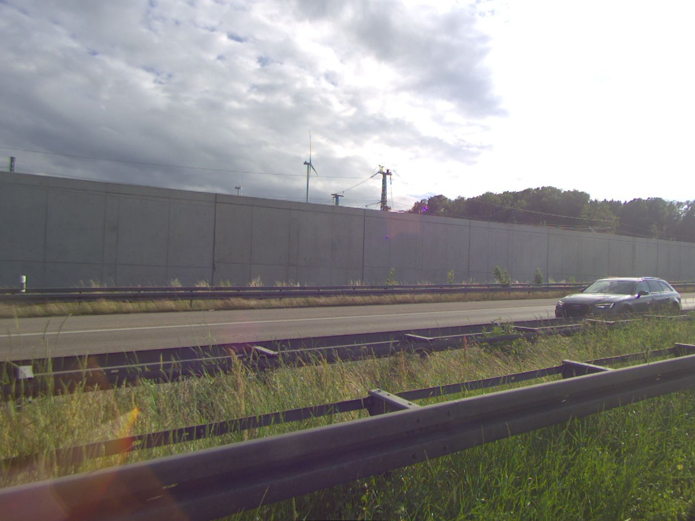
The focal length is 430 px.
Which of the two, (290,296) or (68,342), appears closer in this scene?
(68,342)

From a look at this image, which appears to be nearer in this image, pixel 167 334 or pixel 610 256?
pixel 167 334

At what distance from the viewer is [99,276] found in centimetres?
2119

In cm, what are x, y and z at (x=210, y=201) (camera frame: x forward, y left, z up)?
(2398, 772, 319)

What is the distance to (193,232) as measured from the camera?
23.5 meters

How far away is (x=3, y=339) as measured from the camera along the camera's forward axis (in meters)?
8.90

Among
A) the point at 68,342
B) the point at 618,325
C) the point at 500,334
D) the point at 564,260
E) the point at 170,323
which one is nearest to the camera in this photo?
the point at 500,334

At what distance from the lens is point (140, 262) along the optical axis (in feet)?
72.8

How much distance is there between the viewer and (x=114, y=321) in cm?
1218

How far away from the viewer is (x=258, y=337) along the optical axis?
9588 millimetres

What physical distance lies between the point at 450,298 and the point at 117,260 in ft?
58.4

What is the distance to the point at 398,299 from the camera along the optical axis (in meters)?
22.6

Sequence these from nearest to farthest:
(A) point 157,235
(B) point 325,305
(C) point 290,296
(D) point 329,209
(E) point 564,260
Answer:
(B) point 325,305
(C) point 290,296
(A) point 157,235
(D) point 329,209
(E) point 564,260

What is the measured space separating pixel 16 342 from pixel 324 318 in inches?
300

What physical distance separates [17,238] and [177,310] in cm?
1020

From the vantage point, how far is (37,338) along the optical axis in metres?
9.07

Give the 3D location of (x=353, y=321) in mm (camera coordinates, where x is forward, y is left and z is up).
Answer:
(12529, -182, -1735)

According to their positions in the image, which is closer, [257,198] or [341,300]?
[341,300]

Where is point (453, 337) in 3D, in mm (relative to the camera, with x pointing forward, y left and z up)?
(5987, -1485, -1031)

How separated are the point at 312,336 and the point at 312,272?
1746 cm

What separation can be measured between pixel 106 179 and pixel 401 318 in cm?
1697

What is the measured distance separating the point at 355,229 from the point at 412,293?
726 cm

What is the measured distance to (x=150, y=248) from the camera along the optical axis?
22415mm
